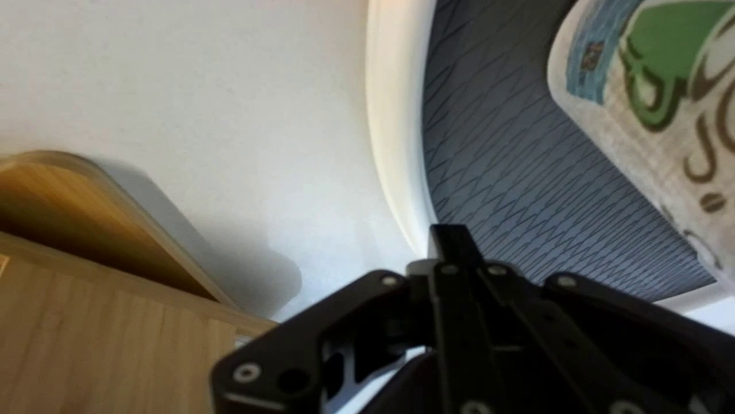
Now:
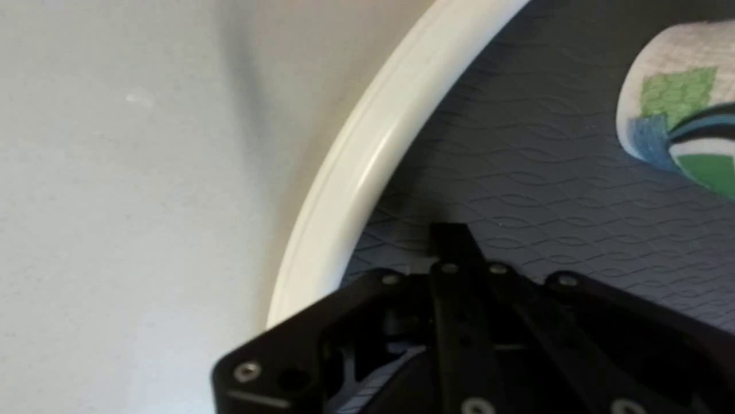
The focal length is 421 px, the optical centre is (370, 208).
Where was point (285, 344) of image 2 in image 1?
on the gripper
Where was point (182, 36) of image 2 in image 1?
out of view
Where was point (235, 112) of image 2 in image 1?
out of view
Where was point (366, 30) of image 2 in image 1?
out of view
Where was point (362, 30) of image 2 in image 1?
out of view
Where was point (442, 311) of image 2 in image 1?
on the gripper
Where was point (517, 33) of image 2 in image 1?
out of view
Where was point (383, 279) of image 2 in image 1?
on the gripper
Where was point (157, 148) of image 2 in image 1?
out of view
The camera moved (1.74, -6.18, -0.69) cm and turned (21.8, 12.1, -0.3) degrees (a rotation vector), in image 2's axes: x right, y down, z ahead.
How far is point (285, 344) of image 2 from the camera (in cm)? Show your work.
In image 1: it moves with the camera, so can't triangulate
Depth by eye ~ 9.4 cm
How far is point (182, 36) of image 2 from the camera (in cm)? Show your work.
In image 1: out of view, so can't triangulate
Depth by eye ~ 13.0 cm
